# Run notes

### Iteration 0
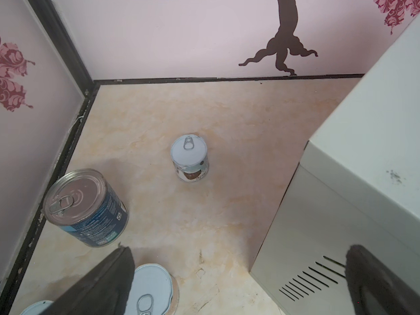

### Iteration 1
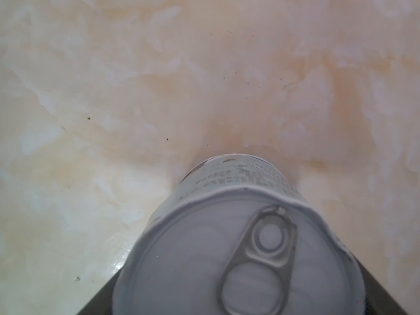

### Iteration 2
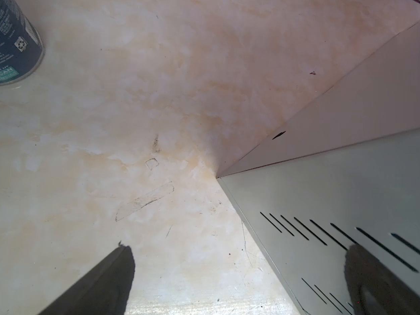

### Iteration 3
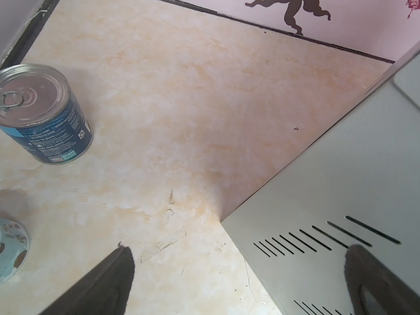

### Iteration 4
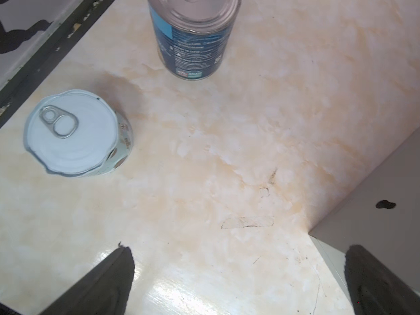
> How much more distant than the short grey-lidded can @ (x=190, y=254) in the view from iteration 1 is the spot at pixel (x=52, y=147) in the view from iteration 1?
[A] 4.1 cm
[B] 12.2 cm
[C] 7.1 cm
[C]
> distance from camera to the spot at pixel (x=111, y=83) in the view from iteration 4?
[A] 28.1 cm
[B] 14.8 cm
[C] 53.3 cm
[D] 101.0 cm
[A]
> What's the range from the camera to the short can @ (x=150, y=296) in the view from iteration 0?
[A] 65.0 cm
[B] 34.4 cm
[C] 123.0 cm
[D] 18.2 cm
[B]
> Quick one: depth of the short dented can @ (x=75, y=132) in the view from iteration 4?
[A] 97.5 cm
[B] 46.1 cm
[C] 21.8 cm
[C]
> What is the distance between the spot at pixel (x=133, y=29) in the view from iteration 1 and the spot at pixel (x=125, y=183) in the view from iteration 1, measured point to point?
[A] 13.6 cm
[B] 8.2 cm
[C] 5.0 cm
[B]
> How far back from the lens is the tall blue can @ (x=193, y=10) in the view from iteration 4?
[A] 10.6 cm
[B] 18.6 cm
[B]
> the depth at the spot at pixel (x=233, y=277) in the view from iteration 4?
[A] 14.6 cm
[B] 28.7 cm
[B]
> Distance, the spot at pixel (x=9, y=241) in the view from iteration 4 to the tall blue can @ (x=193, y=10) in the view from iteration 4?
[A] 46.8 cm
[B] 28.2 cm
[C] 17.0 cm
[B]
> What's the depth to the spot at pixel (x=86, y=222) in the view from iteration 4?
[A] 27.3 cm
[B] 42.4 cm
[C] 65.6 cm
[A]
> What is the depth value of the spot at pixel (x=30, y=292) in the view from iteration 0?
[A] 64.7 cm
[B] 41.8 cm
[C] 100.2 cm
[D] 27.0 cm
[B]
